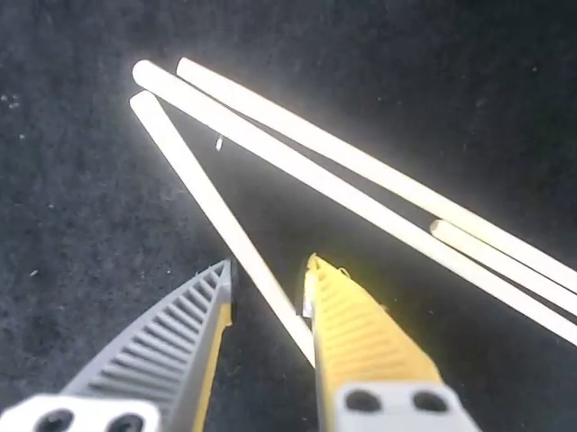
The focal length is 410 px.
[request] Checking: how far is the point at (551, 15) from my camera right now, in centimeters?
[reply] 10 cm, roughly.
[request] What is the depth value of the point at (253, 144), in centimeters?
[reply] The camera is 11 cm from the point at (253, 144).
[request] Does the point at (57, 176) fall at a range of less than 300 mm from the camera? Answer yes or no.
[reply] Yes
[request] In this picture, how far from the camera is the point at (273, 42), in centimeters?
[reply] Looks like 10 cm.
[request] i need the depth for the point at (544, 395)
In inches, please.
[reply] Looks like 6 in.
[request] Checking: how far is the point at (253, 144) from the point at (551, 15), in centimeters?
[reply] Roughly 8 cm.
